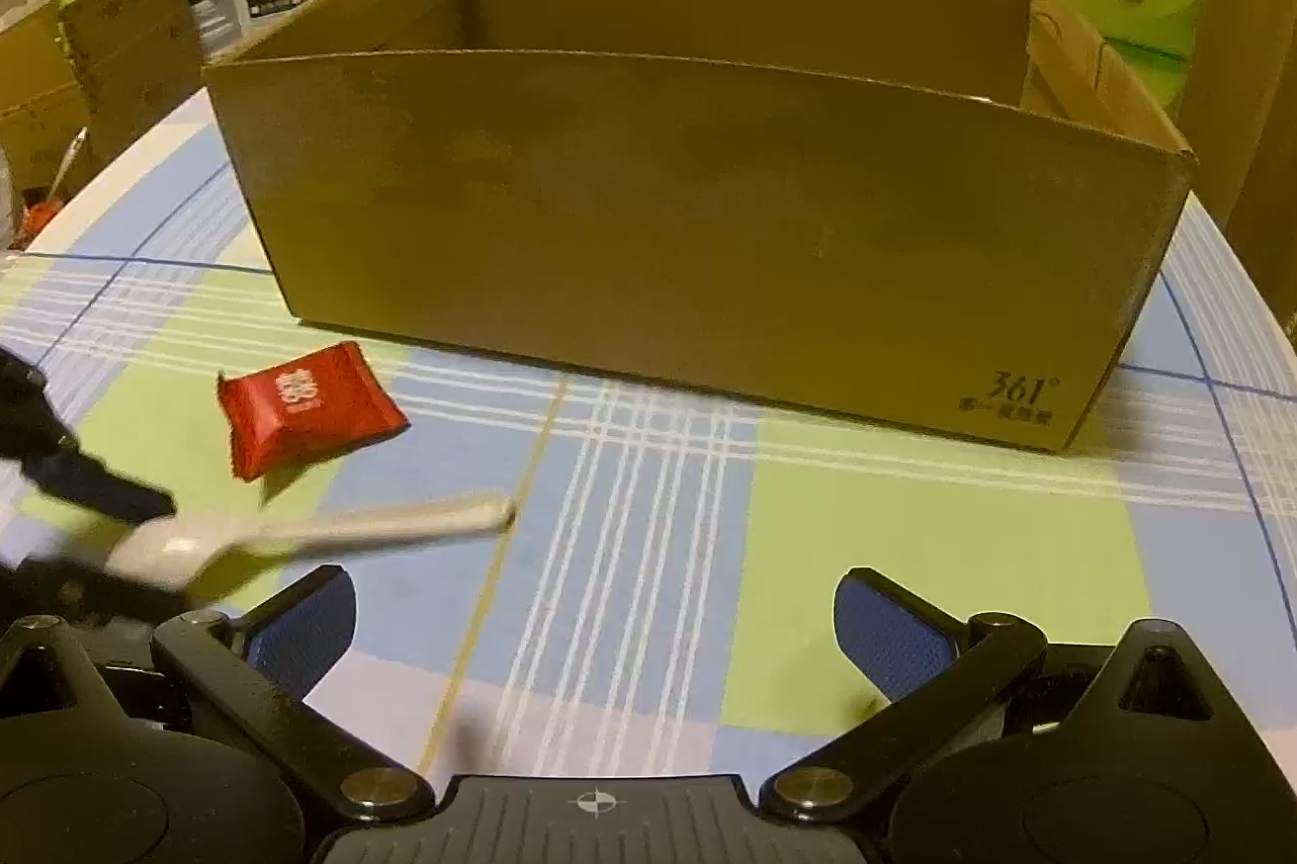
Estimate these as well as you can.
(1) To pick up the red candy packet, how wide is it across?
Solution: Approximately 3.8cm.
(2) Can you tell how far the red candy packet is from the camera?
Solution: Approximately 25.8cm.
